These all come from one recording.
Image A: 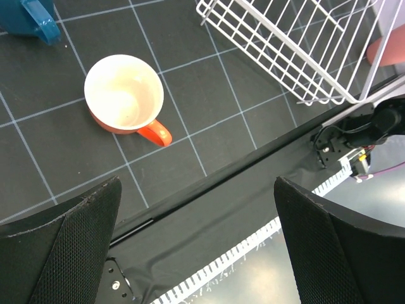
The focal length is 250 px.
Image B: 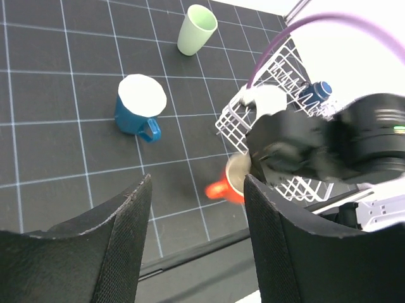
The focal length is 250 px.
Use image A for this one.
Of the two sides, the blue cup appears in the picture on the left.
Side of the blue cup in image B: left.
